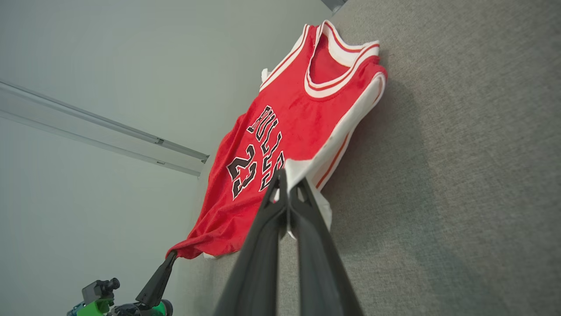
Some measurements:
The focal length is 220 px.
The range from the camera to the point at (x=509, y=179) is 105 millimetres.
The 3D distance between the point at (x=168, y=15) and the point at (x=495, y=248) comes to 813 millimetres.
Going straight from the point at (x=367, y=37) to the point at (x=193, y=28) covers 627 millimetres.
